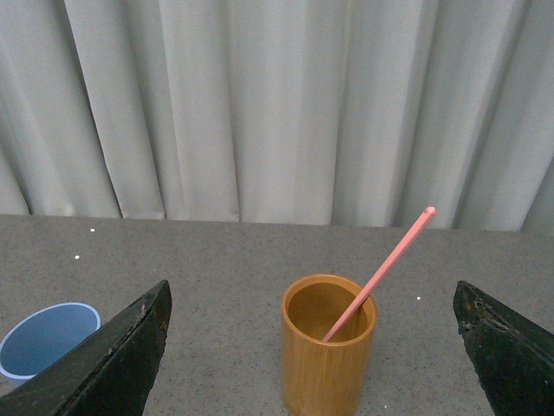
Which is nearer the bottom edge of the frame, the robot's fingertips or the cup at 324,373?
the cup at 324,373
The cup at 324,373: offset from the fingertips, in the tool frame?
right by 1.2 inches, then down by 7.4 inches, then forward by 4.1 inches
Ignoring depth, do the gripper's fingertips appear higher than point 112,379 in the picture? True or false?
true
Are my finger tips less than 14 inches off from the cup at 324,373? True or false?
true
